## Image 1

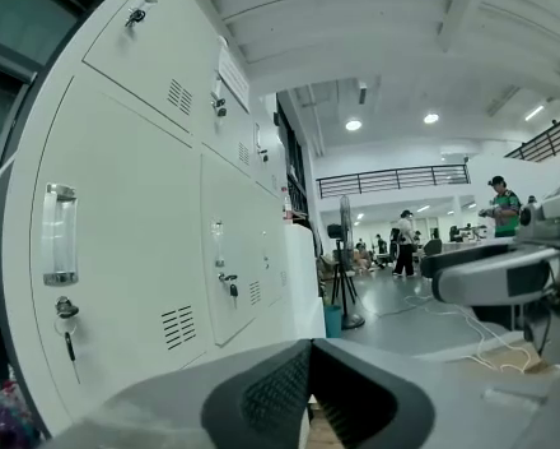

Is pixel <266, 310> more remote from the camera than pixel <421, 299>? No.
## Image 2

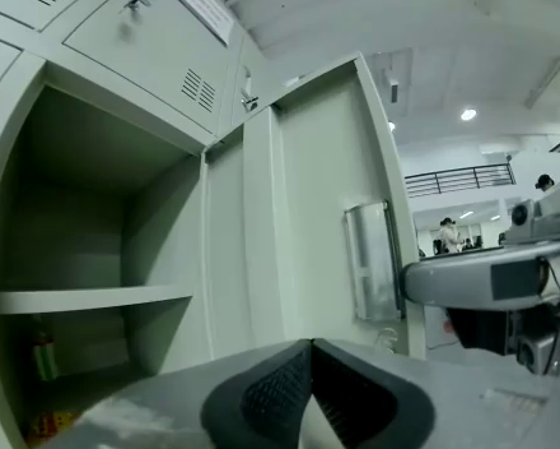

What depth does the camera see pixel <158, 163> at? About 1.2 feet.
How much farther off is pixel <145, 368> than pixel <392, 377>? About 1.0 feet.
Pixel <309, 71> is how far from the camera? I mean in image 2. About 4.2 feet.
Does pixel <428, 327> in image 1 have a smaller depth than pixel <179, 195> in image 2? No.
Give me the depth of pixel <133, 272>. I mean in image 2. About 1.3 feet.
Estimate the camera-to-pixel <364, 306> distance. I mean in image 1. About 7.3 feet.
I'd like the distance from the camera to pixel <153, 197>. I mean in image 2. About 1.3 feet.
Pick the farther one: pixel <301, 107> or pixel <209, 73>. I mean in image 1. Pixel <301, 107>.
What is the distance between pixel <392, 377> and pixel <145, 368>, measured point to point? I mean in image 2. About 1.8 feet.
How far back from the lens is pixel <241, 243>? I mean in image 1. About 1.8 feet.
